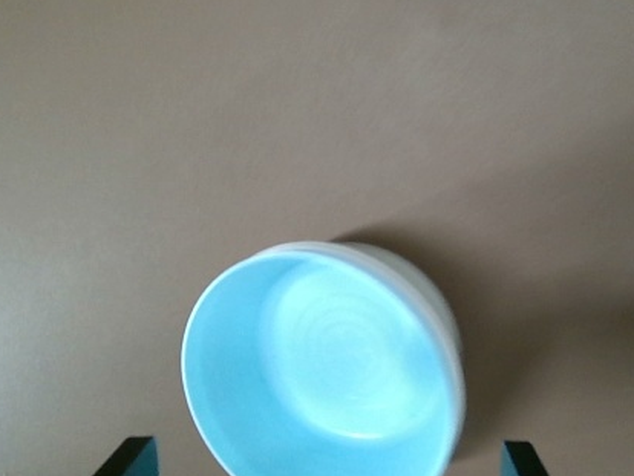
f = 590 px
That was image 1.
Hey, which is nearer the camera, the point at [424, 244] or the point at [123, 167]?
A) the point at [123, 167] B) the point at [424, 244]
B
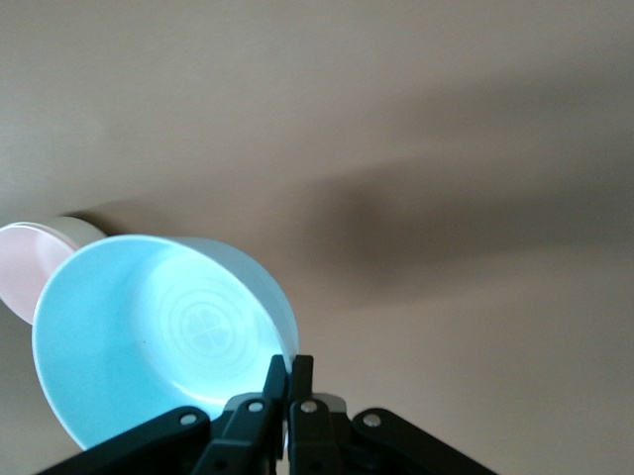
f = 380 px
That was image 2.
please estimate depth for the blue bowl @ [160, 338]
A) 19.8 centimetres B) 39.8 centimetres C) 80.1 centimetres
A
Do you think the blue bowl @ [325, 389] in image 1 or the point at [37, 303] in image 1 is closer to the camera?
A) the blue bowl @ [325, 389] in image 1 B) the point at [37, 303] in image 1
A
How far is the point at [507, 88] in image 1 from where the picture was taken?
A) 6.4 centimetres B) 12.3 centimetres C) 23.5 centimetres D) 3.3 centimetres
C
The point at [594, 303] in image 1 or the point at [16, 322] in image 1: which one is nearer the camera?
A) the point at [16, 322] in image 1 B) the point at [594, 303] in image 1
B
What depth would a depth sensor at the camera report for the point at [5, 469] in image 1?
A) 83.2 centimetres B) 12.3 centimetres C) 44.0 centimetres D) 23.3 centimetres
C
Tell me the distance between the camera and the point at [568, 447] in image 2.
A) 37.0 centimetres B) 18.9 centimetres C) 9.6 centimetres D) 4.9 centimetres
A
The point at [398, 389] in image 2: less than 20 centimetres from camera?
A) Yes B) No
B
